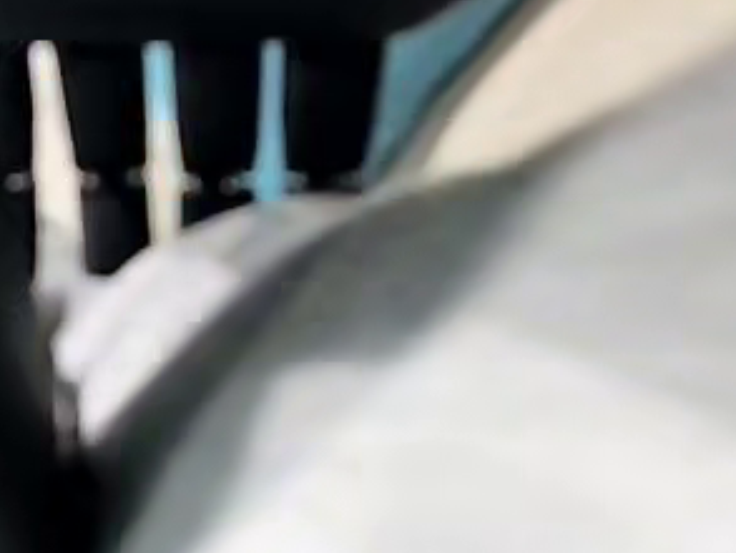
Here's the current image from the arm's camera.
Say the depth of the spot at (194, 360). A rough figure will do.
Around 94 millimeters.
In this picture, how far from the camera is the spot at (64, 300)? A rough figure will do.
Looks like 141 millimeters.
How long would a straight line from the spot at (478, 290) to the spot at (194, 360) be? A rough figure will do.
Straight line: 36 millimeters.
What distance separates the spot at (172, 453) from the spot at (571, 410)? A rough figure will do.
roughly 43 millimeters
